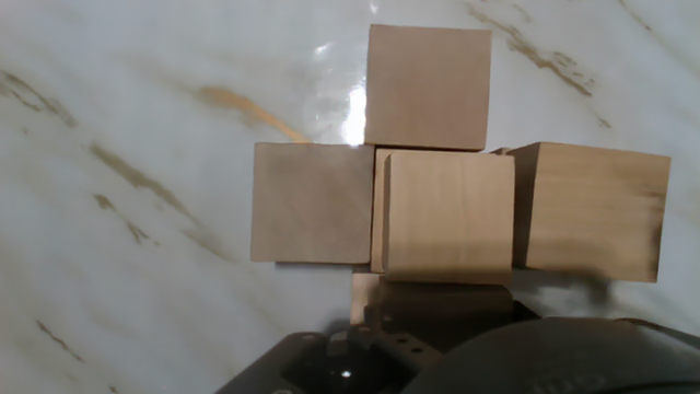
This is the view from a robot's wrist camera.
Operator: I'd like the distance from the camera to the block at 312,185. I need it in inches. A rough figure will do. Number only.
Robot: 9
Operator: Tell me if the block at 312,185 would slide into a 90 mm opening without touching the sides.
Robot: Yes
